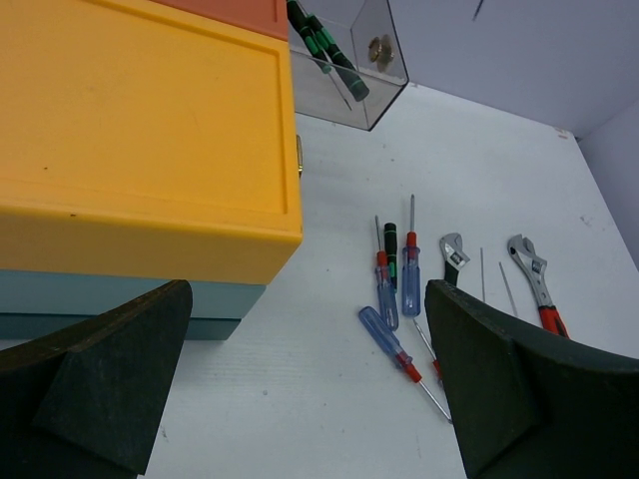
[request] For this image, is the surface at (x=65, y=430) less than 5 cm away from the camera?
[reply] no
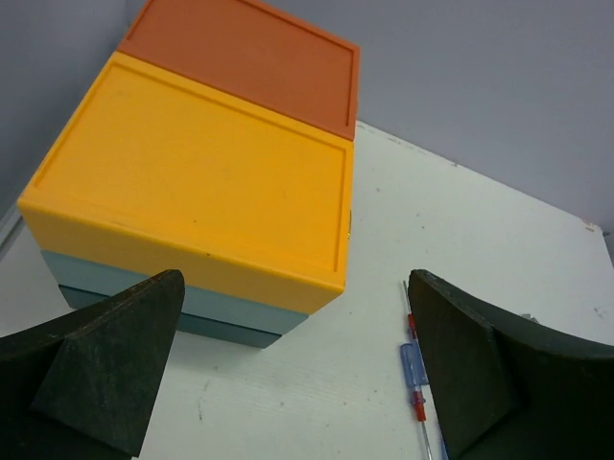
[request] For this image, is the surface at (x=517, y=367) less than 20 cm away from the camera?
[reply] yes
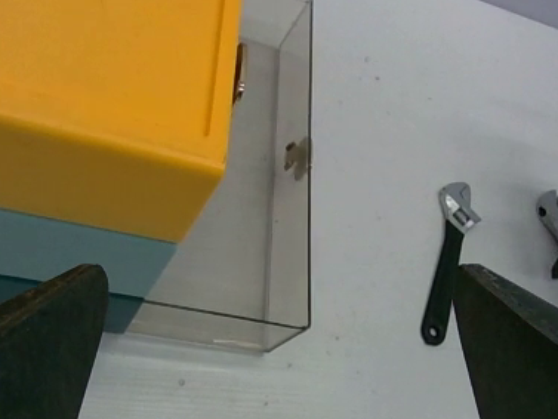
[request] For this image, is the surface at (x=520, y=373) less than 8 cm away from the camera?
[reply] no
